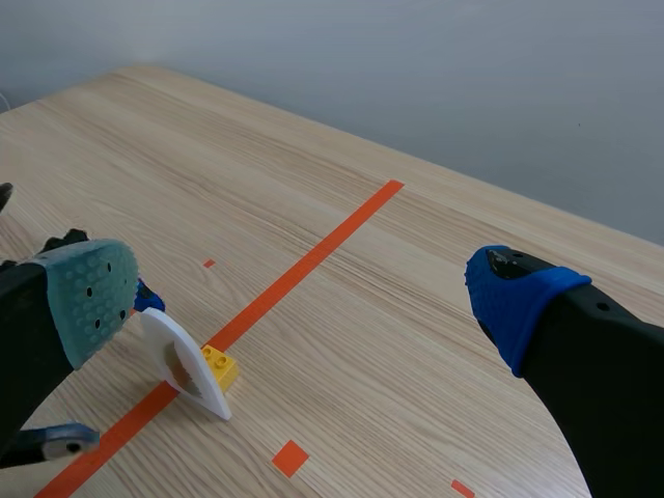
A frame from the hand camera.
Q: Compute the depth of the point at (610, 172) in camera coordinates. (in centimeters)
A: 107.3
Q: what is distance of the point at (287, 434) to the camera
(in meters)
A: 0.303
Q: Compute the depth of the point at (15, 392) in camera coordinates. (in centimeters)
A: 7.6
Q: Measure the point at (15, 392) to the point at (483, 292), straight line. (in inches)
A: 4.1
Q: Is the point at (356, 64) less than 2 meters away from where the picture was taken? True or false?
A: True
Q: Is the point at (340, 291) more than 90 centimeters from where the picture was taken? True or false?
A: False
